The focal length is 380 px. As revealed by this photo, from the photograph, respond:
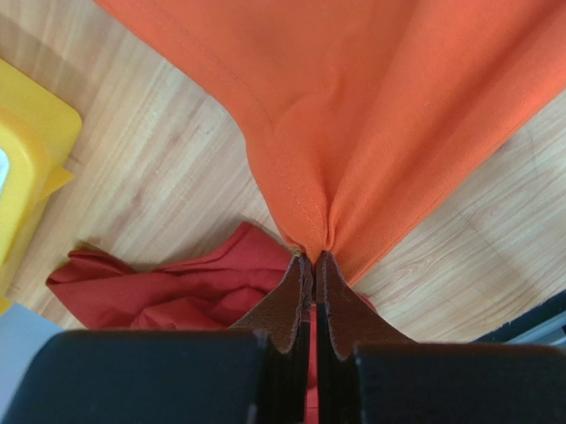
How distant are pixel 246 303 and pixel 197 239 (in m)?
0.055

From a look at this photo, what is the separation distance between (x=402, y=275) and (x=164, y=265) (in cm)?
16.6

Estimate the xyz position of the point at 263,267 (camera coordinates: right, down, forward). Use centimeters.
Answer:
(-1.2, 3.5, 24.6)

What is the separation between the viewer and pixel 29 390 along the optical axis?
0.032 metres

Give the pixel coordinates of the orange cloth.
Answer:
(352, 115)

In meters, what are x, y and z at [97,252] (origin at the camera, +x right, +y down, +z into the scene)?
(-0.133, 0.030, 0.288)

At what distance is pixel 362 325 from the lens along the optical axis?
0.078 m

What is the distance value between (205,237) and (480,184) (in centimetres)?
17.8

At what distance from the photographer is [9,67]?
0.222 meters

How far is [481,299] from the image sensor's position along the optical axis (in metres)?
0.250

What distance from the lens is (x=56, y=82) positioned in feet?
0.751

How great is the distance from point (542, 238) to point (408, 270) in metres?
0.083

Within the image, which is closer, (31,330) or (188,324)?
(188,324)

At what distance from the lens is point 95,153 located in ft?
0.816

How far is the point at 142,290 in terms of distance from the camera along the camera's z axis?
0.937 ft

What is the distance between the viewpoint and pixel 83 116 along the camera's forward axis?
237mm

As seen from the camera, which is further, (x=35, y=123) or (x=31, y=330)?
(x=31, y=330)

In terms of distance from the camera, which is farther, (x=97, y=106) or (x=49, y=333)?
(x=49, y=333)
